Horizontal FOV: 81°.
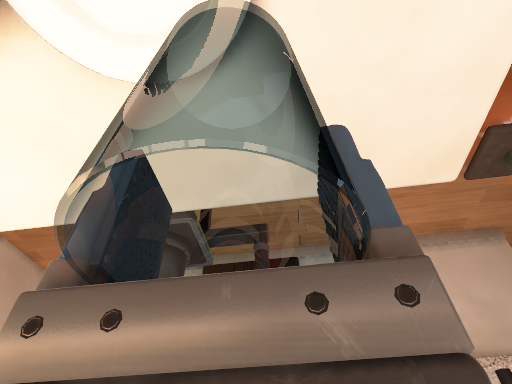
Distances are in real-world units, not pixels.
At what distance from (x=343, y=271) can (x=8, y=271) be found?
9.053 ft

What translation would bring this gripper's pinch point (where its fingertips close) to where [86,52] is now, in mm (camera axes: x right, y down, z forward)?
(-186, -151, 214)

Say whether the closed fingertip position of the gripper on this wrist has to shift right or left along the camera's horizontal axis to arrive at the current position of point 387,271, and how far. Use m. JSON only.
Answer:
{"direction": "right", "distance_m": 0.036}

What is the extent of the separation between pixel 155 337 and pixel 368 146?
1.559 feet

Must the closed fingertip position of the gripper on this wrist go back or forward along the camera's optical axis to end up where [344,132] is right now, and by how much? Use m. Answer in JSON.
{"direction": "back", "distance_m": 0.022}

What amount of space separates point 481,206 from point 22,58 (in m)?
2.488

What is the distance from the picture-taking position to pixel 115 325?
6.3 centimetres

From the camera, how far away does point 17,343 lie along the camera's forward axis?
0.063 meters

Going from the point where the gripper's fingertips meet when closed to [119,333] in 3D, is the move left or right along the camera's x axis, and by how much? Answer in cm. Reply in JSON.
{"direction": "left", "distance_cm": 2.0}

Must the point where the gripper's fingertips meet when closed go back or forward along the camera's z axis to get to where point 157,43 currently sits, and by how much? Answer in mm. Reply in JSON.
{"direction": "forward", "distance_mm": 216}

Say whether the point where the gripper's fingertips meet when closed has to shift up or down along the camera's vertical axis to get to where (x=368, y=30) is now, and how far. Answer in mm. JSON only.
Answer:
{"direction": "up", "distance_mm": 183}

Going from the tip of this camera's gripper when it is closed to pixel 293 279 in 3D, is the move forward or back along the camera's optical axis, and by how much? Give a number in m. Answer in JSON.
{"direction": "back", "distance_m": 0.066}

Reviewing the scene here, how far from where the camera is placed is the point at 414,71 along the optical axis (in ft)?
1.294

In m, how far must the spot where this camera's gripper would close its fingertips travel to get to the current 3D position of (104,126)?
0.382

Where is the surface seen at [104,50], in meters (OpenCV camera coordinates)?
(-0.173, -0.162, 0.345)

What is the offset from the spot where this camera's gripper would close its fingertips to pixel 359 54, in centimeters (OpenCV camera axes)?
(13.7, -16.3, 24.5)

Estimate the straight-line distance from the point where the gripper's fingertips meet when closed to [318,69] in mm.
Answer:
310

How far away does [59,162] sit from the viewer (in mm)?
482

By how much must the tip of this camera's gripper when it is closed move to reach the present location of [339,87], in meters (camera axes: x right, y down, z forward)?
(0.121, -0.133, 0.276)

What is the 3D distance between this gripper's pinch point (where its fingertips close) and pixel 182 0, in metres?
0.285
